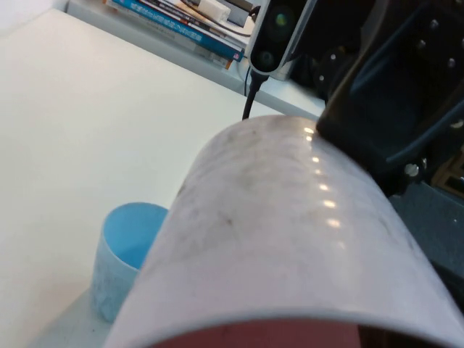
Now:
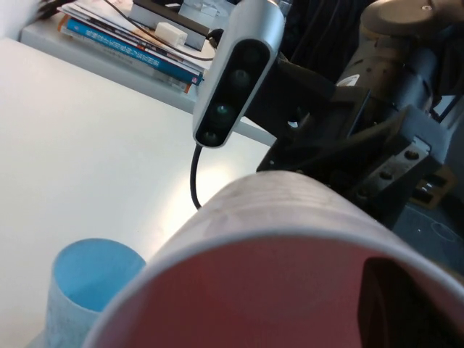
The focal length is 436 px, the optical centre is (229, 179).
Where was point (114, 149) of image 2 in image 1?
[156, 121]
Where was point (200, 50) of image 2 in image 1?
[242, 26]
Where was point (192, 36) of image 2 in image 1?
[235, 12]
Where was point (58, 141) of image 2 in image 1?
[103, 110]
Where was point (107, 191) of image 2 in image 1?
[150, 161]
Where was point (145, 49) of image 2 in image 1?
[188, 24]
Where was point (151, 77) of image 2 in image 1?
[193, 52]
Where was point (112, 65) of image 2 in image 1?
[155, 39]
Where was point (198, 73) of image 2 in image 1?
[240, 49]
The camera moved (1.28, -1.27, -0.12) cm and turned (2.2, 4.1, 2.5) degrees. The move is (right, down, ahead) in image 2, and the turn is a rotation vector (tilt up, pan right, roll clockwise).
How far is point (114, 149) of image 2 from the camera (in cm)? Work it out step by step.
Match in image 1: (156, 121)
Lens distortion: small
Corrected for the turn = (156, 121) rotated by (-2.2, -4.1, -2.5) degrees = (122, 141)
Disparity in x = 122 - 114 = 8 px, too small to triangulate
Depth by eye ~ 71.7 cm
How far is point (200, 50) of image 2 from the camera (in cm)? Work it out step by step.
Match in image 1: (242, 26)
Lens distortion: small
Corrected for the turn = (242, 26) rotated by (-2.2, -4.1, -2.5) degrees = (205, 45)
Disparity in x = 205 - 200 = 5 px, too small to triangulate
Depth by eye ~ 129.8 cm
